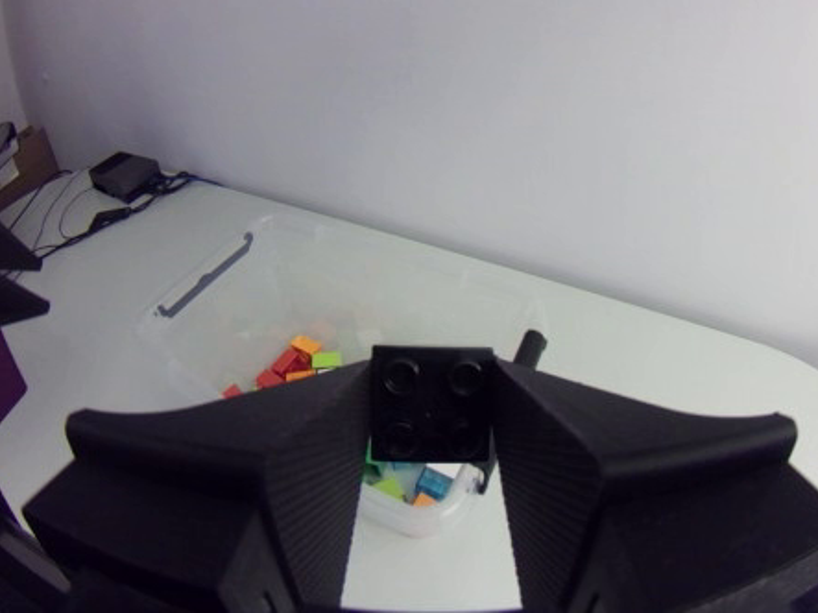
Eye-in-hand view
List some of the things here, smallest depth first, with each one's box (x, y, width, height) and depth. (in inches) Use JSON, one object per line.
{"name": "colorful toy brick", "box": [415, 467, 37, 33], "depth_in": 12.2}
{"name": "clear plastic bin", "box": [138, 214, 409, 321], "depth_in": 14.9}
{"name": "colorful toy brick", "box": [270, 347, 42, 32], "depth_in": 16.7}
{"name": "black power adapter", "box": [89, 151, 73, 54], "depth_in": 29.4}

